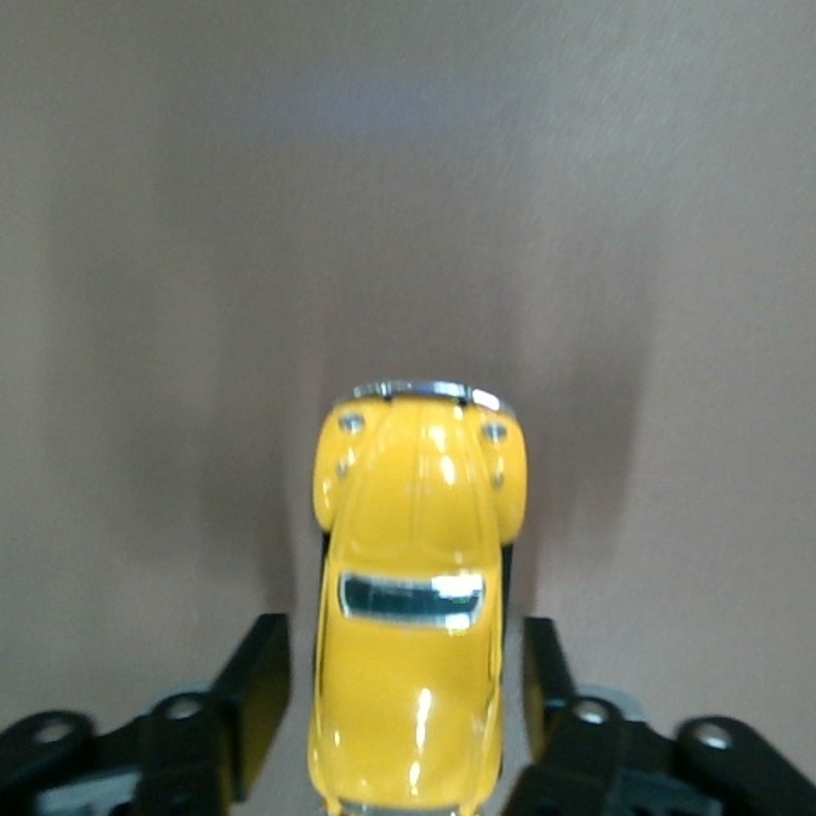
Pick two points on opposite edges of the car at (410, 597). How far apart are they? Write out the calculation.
Actual span: about 3.8 cm
Opposite edges: (319, 596), (505, 600)
Apparent span = sqrt((505 - 319)^2 + (600 - 596)^2) = 186 px
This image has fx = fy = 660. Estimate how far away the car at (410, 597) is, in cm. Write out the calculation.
Depth = focal length * actual span / apparent span = 660 * 3.8 / 186 = 13.5 cm
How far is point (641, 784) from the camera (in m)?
0.103
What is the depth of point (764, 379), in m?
0.156
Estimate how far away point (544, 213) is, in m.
0.149
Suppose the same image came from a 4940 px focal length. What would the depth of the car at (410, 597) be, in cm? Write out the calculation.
Depth = focal length * actual span / apparent span = 4940 * 3.8 / 186 = 100.9 cm
